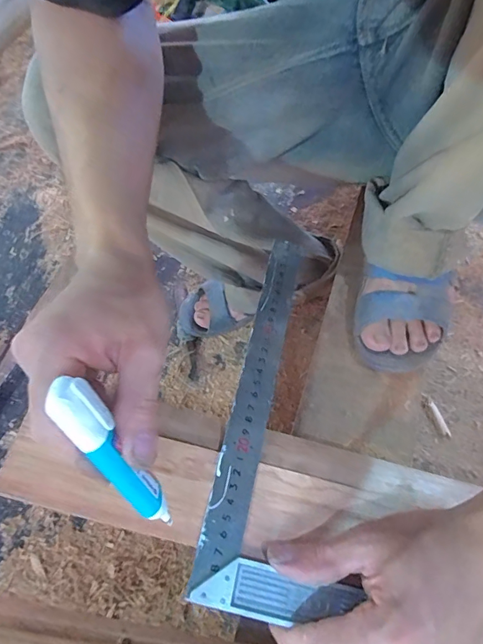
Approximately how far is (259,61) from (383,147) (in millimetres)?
162

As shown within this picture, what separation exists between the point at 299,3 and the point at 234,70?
6.9 cm

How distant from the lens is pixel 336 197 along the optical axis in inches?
32.95

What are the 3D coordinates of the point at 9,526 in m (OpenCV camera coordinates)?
(-0.305, 0.269, 0.552)

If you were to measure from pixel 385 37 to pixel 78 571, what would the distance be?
638mm

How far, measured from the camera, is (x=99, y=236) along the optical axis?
26.4 centimetres

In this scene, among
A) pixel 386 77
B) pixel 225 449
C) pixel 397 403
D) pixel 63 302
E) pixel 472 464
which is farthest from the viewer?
pixel 472 464

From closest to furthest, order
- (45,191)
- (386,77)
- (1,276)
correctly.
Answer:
1. (386,77)
2. (1,276)
3. (45,191)

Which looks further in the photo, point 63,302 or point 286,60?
point 286,60

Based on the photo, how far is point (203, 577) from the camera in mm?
264

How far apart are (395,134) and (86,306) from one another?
345 mm

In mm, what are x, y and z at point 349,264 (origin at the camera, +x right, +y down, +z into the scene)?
(135, -71, 523)

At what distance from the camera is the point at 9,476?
0.273m

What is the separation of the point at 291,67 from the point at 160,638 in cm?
44.1

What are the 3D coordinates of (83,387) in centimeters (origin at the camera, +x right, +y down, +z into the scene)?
(-7.7, 3.2, 20.3)

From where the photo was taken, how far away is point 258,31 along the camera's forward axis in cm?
34.4

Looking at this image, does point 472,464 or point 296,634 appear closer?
point 296,634

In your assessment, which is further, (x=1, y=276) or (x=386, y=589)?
(x=1, y=276)

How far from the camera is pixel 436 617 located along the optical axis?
9.06 inches

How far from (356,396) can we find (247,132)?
0.282m

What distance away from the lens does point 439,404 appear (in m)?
0.609

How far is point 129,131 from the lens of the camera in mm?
302

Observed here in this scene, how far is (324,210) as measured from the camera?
2.706 ft
